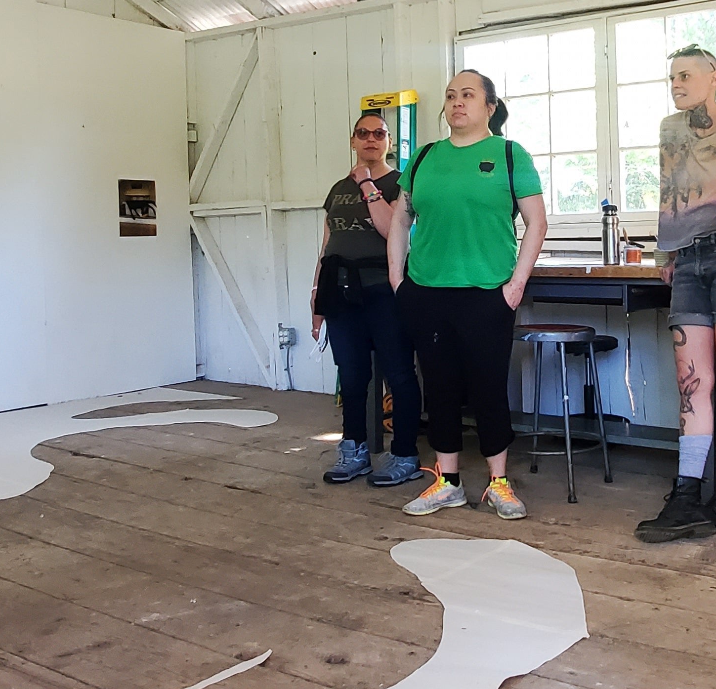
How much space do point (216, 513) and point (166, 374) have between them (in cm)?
368

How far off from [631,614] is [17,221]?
16.0 ft

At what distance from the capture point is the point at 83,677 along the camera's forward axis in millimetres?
2485

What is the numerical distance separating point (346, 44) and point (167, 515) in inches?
150

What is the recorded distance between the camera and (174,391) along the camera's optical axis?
23.4ft

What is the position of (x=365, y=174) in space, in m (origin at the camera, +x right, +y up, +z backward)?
(0.03, 0.76, -4.38)

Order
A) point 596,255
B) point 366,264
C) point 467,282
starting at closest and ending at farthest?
point 467,282 → point 366,264 → point 596,255

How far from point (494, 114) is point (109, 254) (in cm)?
389

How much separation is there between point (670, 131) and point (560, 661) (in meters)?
2.04

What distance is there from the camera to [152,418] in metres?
6.02

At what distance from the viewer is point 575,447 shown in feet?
17.3

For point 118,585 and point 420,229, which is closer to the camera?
point 118,585

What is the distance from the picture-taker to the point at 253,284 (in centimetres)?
731

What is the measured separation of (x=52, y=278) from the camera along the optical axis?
21.9 feet

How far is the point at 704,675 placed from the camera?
2458 mm

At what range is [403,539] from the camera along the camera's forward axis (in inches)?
140

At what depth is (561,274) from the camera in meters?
4.66

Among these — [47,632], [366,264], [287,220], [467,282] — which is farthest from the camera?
[287,220]

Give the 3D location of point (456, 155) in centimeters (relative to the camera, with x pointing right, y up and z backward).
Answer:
(36, 71, -370)

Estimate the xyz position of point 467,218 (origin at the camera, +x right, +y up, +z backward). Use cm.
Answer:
(39, 47, -364)

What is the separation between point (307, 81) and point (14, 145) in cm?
202

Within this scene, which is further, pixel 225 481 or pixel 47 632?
pixel 225 481

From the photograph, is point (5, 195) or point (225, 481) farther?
point (5, 195)
